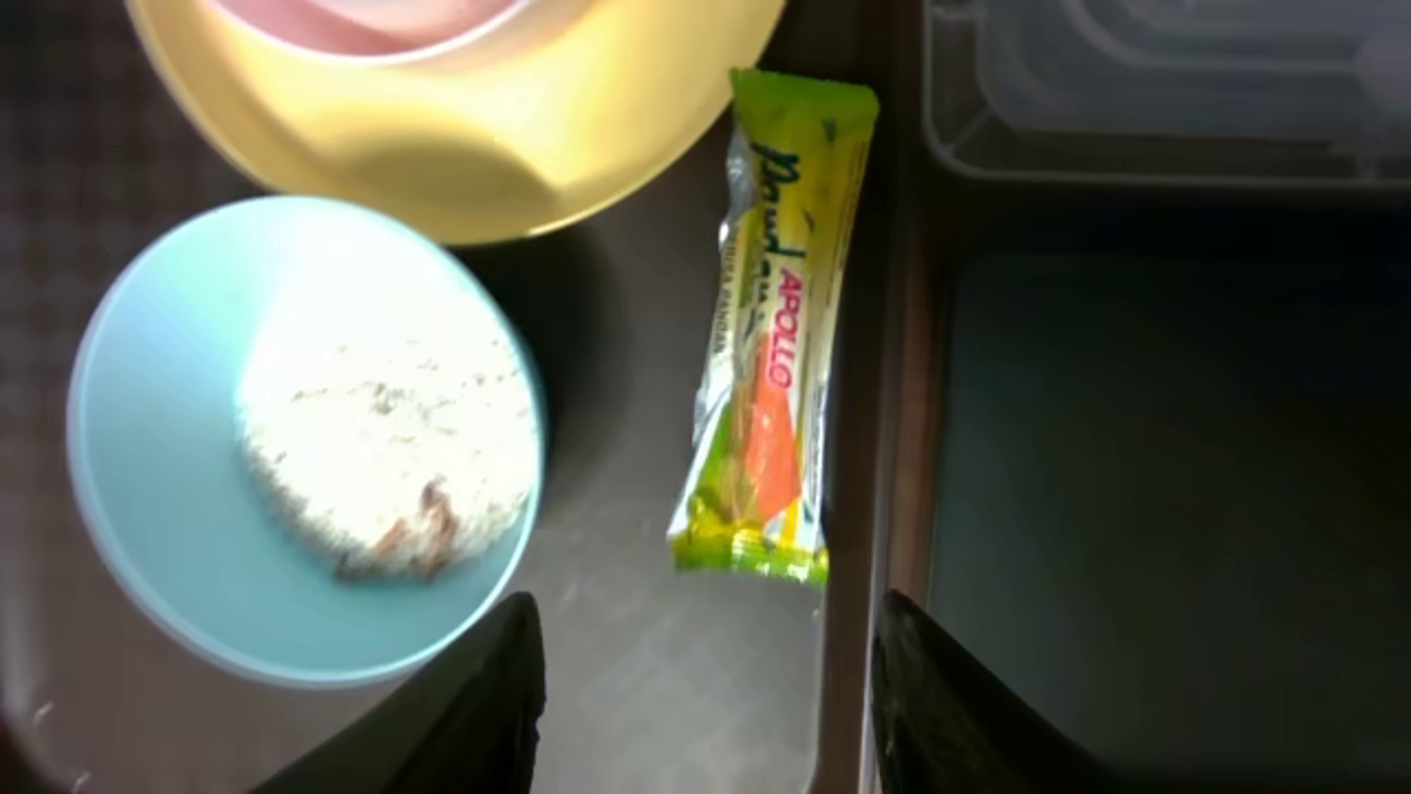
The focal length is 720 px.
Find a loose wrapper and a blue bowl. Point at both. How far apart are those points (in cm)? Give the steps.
Loose wrapper: pixel (768, 331), depth: about 18.2 cm
Blue bowl: pixel (153, 442), depth: about 18.7 cm
Difference in the image plane: about 16.4 cm
Depth difference = 18.7 - 18.2 = 0.5 cm
Distance = sqrt(difference in the image plane^2 + depth difference^2) = sqrt(16.4^2 + 0.5^2) = 16.4 cm
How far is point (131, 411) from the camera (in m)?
0.18
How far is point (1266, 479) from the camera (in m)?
0.20
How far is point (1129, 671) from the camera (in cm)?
20.6
